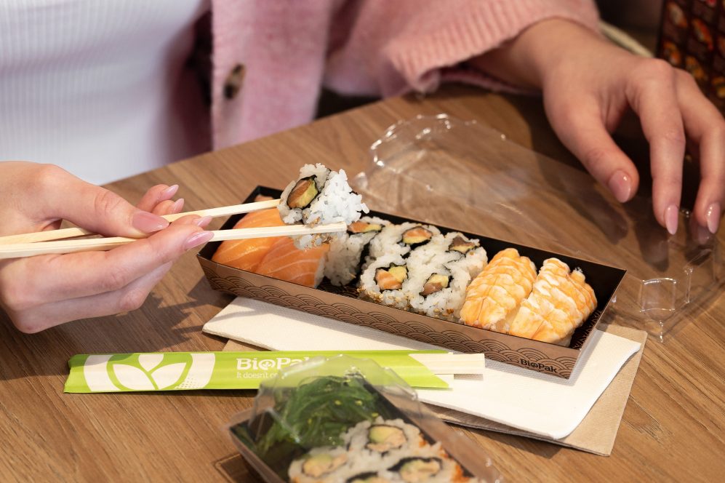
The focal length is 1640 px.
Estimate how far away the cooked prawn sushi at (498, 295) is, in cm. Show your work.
Opposite edges: (516, 250), (471, 326)
True size ≈ 4.8 cm
Apparent size = sqrt((516 - 471)^2 + (326 - 250)^2) = 88 px
Distance = focal length * true size / apparent size = 1640 * 4.8 / 88 = 89.5 cm
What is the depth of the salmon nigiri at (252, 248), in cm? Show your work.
Opposite edges: (275, 208), (228, 266)
True size ≈ 4.2 cm
Apparent size = sqrt((275 - 228)^2 + (266 - 208)^2) = 75 px
Distance = focal length * true size / apparent size = 1640 * 4.2 / 75 = 91.8 cm
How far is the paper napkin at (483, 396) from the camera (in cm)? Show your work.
Opposite edges: (203, 328), (623, 366)
True size ≈ 22.6 cm
Apparent size = sqrt((623 - 203)^2 + (366 - 328)^2) = 422 px
Distance = focal length * true size / apparent size = 1640 * 22.6 / 422 = 87.8 cm
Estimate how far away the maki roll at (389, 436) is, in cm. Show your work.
Opposite edges: (343, 434), (425, 442)
True size ≈ 4.1 cm
Apparent size = sqrt((425 - 343)^2 + (442 - 434)^2) = 82 px
Distance = focal length * true size / apparent size = 1640 * 4.1 / 82 = 82.0 cm
